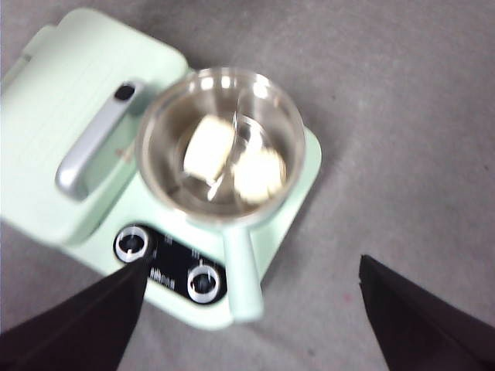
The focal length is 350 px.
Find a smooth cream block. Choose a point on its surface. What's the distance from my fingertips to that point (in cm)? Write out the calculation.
Where the fingertips would meet: at (256, 268), depth ≈ 12.3 cm
Smooth cream block: at (209, 149), depth ≈ 33.1 cm
Ahead = object depth − fingertip depth = 33.1 − 12.3 = 20.8 cm
Right of the fingertips ≈ -4.3 cm
Down from the fingertips ≈ -6.3 cm
Distance = √(ahead² + right² + down²) = √(20.8² + (-4.3)² + (-6.3)²) = 22.2 cm
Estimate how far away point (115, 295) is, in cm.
9.8
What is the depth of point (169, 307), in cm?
36.4
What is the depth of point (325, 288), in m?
0.424
